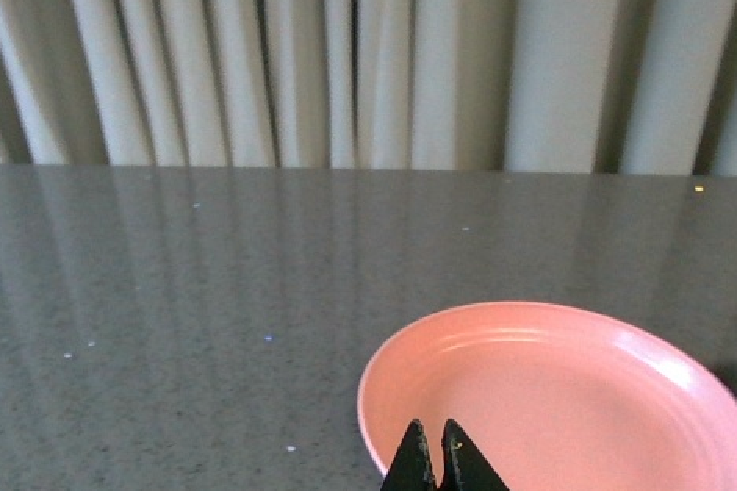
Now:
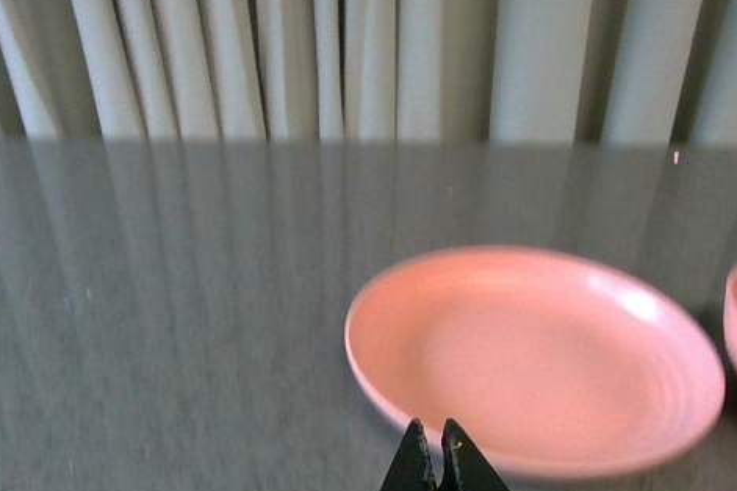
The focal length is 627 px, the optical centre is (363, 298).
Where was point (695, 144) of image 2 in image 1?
[719, 175]
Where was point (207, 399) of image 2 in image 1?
[212, 472]
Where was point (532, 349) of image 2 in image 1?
[555, 416]
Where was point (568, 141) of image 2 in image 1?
[587, 171]
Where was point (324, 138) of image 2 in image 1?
[336, 167]
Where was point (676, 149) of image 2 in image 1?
[699, 181]
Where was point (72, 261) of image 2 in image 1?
[75, 308]
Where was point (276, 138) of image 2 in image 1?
[286, 167]
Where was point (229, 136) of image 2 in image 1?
[238, 165]
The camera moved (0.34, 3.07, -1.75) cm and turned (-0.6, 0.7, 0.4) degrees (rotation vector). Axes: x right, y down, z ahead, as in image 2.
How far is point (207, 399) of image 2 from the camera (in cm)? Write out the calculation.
Same point in image 1: (212, 472)
Lens distortion: small
With the camera's turn undone = (212, 472) rotated by (0.6, -0.7, -0.4) degrees = (206, 467)
Parallax in y = 467 - 399 = 68 px
Pixels from centre = 467 - 298 = 169 px
Depth = (focal length * move down - pixels from centre * move ahead) / parallax = (627 * 3.07 - 169 * (-1.75)) / 68 = (1924.89 - (-295.75)) / 68 = 2220.64 / 68 = 32.7 cm
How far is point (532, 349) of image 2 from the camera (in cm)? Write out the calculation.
Same point in image 1: (555, 416)
Lens distortion: small
With the camera's turn undone = (555, 416) rotated by (0.6, -0.7, -0.4) degrees = (547, 407)
Parallax in y = 407 - 349 = 58 px
Pixels from centre = 407 - 298 = 109 px
Depth = (focal length * move down - pixels from centre * move ahead) / parallax = (627 * 3.07 - 109 * (-1.75)) / 58 = (1924.89 - (-190.75)) / 58 = 2115.64 / 58 = 36.5 cm
